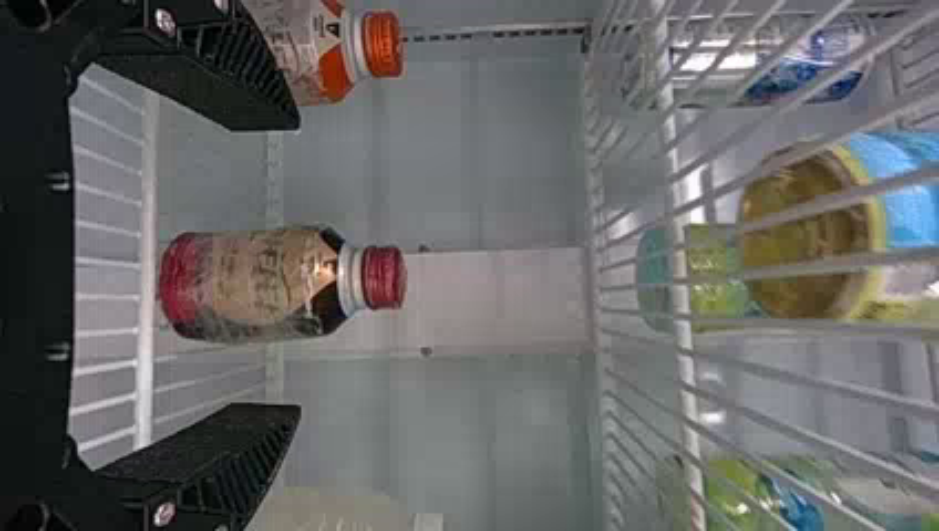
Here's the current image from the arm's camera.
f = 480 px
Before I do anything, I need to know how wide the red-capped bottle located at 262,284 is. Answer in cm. 6.2
